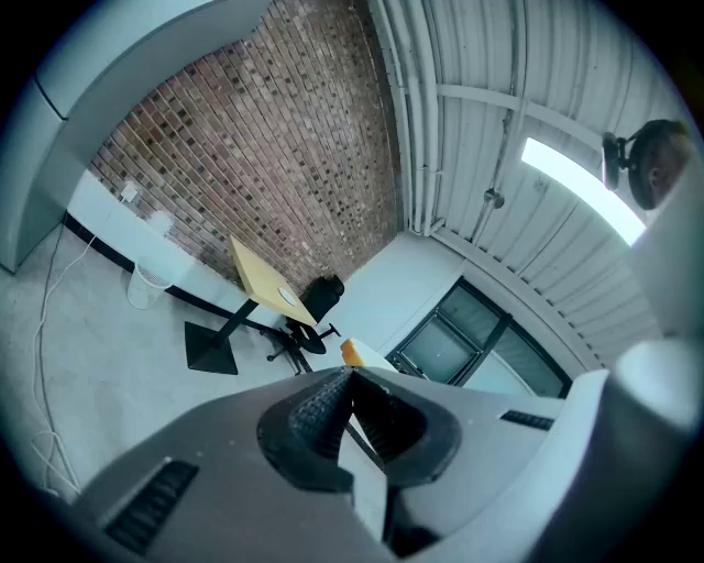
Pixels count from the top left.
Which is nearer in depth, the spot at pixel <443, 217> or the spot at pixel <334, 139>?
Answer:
the spot at pixel <334, 139>
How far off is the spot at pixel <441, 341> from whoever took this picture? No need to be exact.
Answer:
2.2 m
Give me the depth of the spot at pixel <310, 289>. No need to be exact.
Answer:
2.2 m
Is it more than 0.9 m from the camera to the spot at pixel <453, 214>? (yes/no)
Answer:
yes
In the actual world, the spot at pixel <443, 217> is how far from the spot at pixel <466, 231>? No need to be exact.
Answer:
0.4 m
